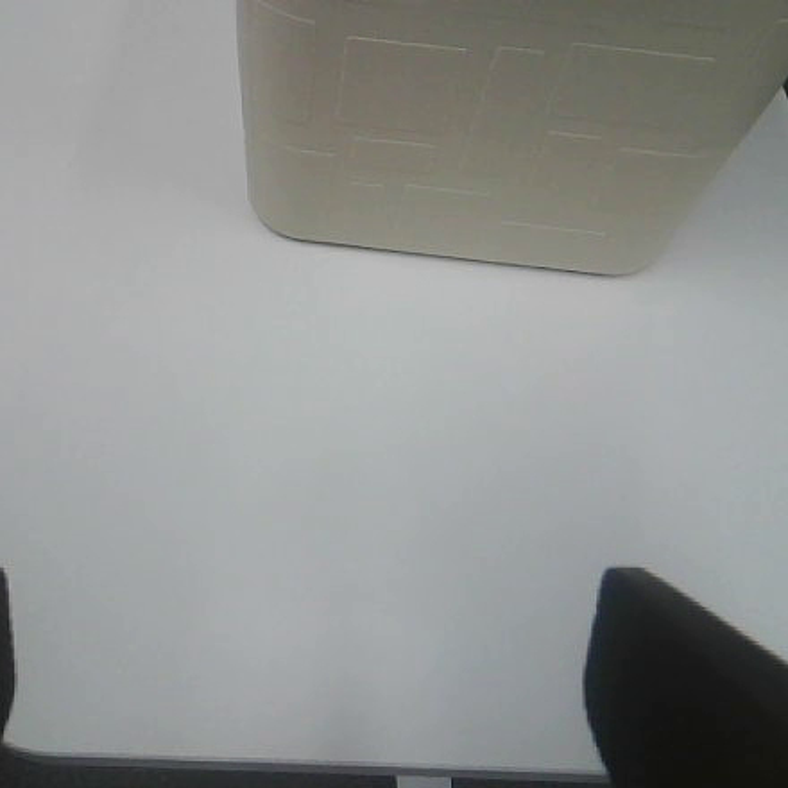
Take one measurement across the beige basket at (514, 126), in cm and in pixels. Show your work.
Real size ≈ 21.6 cm
Edges: (244, 137), (744, 137)
Size in pixels = 744 - 244 = 500 px
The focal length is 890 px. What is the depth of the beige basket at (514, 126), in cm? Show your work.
Distance from the camera = focal length · real size / size in pixels = 890 · 21.6 / 500 = 38.4 cm
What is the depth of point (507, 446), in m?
0.40
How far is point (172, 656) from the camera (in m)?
0.34
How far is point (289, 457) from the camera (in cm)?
39.7
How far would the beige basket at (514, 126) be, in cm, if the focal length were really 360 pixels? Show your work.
Distance from the camera = focal length · real size / size in pixels = 360 · 21.6 / 500 = 15.6 cm
